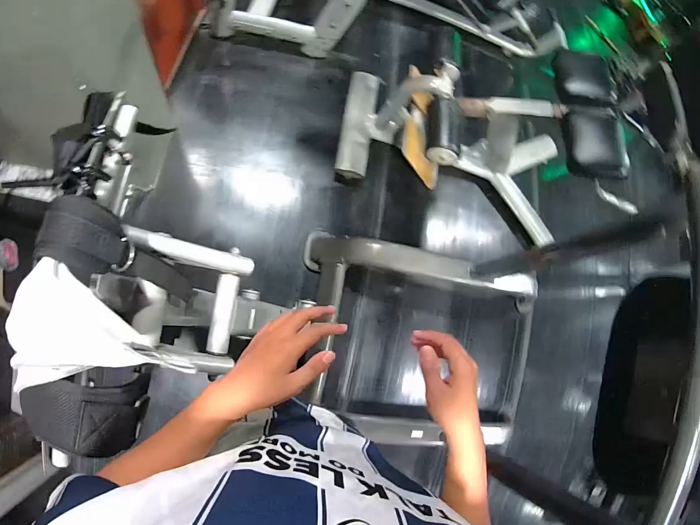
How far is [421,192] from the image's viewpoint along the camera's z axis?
1.59m

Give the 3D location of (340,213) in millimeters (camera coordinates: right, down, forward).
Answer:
(-39, -196, 1515)

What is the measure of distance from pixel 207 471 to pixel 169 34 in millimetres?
1573

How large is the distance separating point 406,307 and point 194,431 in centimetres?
121.9

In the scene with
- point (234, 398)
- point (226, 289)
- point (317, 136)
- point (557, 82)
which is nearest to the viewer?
point (234, 398)

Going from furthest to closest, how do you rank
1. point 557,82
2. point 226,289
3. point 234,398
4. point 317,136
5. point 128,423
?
point 317,136 > point 557,82 > point 226,289 > point 128,423 > point 234,398

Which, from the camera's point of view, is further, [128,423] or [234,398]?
[128,423]

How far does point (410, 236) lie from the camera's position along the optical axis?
62.07 inches

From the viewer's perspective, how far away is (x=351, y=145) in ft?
4.85

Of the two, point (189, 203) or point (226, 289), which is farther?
point (189, 203)

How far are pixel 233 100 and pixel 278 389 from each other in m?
1.39

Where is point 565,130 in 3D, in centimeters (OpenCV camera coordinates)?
(75.8, -43.1, 107.5)

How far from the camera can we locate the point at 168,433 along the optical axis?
1.134 feet

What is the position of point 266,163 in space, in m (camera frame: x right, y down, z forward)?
(-0.331, -0.401, 1.451)

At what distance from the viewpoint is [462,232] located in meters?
1.64

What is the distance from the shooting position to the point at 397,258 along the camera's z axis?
55.92 inches

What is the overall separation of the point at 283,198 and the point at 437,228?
0.67 meters

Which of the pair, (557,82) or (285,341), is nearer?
(285,341)

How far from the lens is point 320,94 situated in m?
1.47

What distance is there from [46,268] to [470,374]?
51.8 centimetres

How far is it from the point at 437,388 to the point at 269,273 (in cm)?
105.1

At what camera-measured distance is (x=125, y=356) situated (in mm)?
352

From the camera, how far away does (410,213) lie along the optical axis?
158.6 cm
